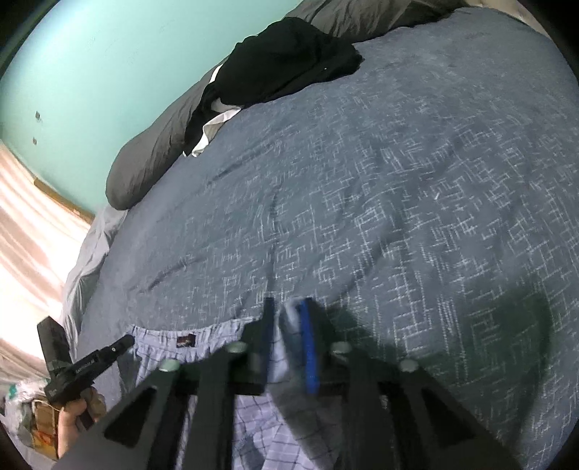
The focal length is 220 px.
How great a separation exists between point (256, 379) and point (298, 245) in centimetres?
12.4

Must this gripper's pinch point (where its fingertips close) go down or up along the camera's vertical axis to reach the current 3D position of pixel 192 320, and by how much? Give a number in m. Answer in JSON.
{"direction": "down", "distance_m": 0.040}

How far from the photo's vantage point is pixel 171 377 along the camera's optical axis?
6.2 cm

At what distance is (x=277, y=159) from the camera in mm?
279

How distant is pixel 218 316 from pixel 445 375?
185 millimetres

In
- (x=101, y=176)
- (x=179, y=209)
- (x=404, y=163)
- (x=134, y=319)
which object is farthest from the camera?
(x=101, y=176)

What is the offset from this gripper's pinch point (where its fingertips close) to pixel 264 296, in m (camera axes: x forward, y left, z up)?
(0.044, 0.019, -0.001)

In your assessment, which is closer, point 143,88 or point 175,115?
point 175,115

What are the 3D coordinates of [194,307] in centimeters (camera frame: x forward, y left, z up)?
(22.2, 10.2, -6.4)

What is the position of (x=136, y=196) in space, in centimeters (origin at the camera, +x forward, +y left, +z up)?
(85.0, 70.6, 24.3)

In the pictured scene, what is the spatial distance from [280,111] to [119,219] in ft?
3.674

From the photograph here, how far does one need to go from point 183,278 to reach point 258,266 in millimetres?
132

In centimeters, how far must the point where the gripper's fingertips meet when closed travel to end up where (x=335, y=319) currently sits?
3.0

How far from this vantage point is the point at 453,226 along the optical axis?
0.112 metres

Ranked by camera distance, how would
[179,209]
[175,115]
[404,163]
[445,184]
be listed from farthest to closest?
1. [175,115]
2. [179,209]
3. [404,163]
4. [445,184]

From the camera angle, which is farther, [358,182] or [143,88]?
[143,88]

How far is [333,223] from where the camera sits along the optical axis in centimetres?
17.0

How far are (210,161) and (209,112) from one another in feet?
0.877

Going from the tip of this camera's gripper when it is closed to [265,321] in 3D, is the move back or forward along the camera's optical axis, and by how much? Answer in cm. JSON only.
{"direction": "back", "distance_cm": 2.7}

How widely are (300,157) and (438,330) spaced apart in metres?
0.228

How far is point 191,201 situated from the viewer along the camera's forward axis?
1.291ft

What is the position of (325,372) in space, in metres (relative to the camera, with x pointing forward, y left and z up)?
(0.070, -0.013, -0.044)

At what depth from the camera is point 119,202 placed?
0.887 metres

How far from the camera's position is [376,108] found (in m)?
0.217

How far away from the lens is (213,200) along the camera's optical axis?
1.090ft

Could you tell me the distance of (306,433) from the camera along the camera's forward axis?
0.094 meters

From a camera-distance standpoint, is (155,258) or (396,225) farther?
(155,258)
